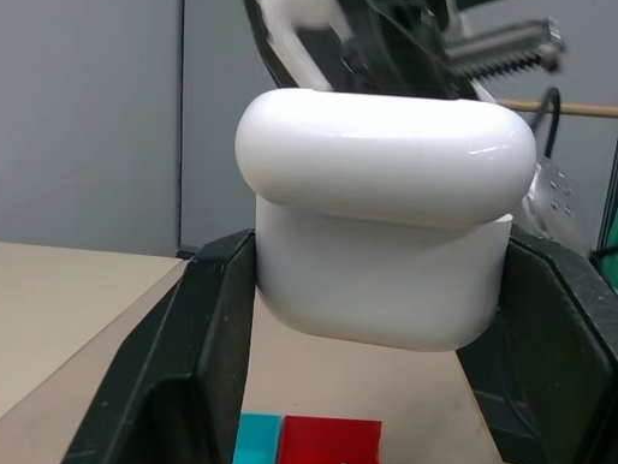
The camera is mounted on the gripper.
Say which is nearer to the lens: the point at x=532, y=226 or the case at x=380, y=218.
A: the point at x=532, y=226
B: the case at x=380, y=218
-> B
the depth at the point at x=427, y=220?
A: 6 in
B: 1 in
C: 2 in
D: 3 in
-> D
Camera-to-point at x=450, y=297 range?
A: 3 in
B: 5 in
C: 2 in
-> A
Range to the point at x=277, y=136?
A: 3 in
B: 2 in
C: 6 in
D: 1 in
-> A
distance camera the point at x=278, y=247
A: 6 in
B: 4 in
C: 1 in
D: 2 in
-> B
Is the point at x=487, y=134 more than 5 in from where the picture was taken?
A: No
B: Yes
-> A
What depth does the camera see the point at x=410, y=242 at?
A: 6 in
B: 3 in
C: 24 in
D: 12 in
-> B
